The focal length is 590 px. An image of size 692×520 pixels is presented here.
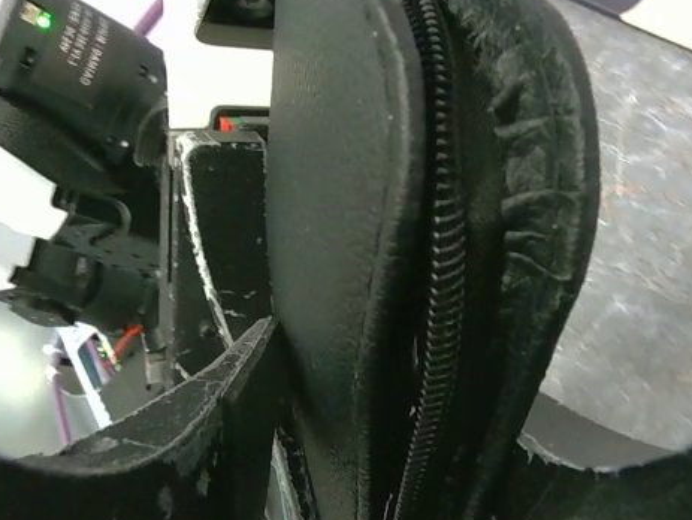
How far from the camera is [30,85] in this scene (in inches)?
7.80

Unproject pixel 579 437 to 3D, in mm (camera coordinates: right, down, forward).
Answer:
(31, 24, 77)

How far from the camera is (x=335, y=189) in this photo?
0.321 feet

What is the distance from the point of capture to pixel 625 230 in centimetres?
39.5

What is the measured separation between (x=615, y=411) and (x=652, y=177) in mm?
165

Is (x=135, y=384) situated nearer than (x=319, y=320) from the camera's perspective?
No

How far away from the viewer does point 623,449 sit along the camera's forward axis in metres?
0.071

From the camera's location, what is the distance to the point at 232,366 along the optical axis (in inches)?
4.40

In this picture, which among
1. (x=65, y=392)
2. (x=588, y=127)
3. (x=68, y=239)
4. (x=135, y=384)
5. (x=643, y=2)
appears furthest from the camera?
(x=65, y=392)

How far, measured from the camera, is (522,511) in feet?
0.222

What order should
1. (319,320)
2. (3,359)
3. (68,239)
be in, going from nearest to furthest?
(319,320) < (68,239) < (3,359)

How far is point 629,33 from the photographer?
1.460 feet

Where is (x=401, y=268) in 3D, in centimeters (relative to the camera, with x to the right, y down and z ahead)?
(0.8, 0.1, 7.9)

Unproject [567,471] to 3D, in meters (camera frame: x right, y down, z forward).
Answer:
(0.021, 0.020, 0.056)

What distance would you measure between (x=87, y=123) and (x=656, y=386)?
0.345m

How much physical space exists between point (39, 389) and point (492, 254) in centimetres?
60.4

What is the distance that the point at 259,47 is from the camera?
0.157 meters

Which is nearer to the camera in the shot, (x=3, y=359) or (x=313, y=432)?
(x=313, y=432)

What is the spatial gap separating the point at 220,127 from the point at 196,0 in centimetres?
3.4

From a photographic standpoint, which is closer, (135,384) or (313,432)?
(313,432)

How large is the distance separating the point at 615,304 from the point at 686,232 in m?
0.067

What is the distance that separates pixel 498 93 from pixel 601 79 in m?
0.423

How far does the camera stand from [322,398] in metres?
0.116
